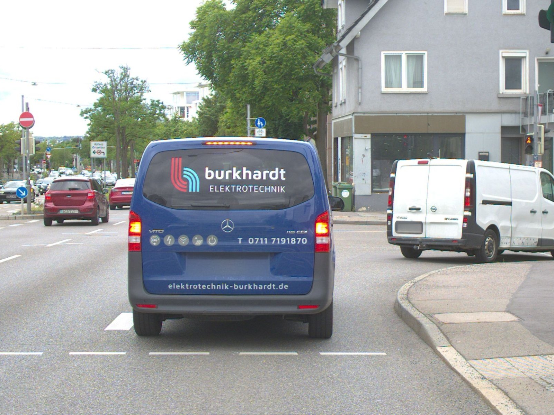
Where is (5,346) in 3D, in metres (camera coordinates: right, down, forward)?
(-2.44, 1.24, 10.68)

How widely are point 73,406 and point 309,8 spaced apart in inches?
2073

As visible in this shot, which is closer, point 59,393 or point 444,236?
point 59,393

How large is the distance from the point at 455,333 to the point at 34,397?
13.8ft

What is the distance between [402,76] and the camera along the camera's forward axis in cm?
4379

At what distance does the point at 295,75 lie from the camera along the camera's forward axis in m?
60.6

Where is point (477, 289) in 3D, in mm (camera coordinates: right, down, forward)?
(2562, 1048, 15127)

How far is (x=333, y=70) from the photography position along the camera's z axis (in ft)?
190

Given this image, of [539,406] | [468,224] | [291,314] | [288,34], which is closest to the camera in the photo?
[539,406]

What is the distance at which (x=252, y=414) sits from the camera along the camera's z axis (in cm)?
778

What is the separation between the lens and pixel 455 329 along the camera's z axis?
11174 millimetres

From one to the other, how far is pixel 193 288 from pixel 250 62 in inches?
1990

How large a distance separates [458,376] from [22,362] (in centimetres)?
355

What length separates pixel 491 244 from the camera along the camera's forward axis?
2198cm

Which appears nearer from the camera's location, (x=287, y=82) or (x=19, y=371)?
(x=19, y=371)

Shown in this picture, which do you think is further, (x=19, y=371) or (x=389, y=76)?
(x=389, y=76)

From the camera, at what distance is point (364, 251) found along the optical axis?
988 inches

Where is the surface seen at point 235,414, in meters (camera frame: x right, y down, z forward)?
(-0.27, 1.35, 7.77)

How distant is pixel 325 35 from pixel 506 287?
1942 inches

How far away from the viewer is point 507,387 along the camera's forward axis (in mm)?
8622

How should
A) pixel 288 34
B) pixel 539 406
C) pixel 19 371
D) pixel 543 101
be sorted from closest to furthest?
pixel 539 406 < pixel 19 371 < pixel 543 101 < pixel 288 34

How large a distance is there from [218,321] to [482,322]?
3.03m

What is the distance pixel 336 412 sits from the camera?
7.80 metres
